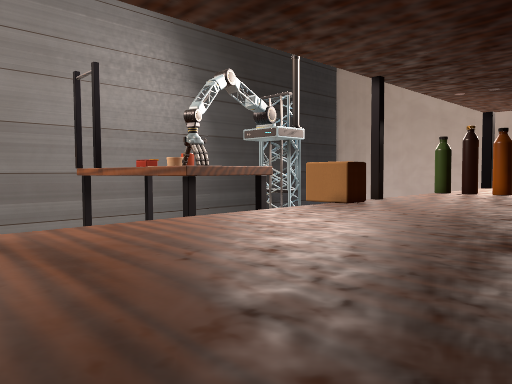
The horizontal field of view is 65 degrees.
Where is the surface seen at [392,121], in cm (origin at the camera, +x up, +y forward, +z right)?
(133.3, 759.0, 258.1)

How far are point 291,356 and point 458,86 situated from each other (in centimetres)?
175.6

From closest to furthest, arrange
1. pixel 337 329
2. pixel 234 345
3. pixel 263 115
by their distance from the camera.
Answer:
pixel 234 345, pixel 337 329, pixel 263 115

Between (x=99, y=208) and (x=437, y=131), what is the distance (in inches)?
221.81

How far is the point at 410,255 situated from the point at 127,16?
550.9cm

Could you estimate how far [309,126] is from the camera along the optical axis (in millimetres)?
7783

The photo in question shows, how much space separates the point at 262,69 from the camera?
685.1 centimetres

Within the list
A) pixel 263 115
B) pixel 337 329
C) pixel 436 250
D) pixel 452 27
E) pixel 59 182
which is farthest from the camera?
pixel 59 182

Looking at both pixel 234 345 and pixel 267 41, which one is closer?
pixel 234 345

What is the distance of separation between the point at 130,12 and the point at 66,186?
7.791 feet

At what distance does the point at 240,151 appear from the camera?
6560 millimetres

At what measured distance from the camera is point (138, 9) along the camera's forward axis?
17.209 feet

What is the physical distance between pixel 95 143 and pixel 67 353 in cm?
256.4

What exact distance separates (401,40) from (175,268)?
94.8 cm

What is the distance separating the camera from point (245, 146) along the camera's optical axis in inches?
261.16

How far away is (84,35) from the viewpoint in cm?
477.8

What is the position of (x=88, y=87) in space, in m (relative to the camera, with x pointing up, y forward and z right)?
(1.257, 4.830, -2.015)

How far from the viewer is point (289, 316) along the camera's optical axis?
0.957ft

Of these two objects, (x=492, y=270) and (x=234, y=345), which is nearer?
(x=234, y=345)

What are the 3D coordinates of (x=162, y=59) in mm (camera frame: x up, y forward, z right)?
(1819, 5513, -1284)

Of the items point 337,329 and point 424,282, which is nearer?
point 337,329

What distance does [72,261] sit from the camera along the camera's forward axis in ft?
1.568

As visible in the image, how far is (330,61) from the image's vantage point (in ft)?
4.235
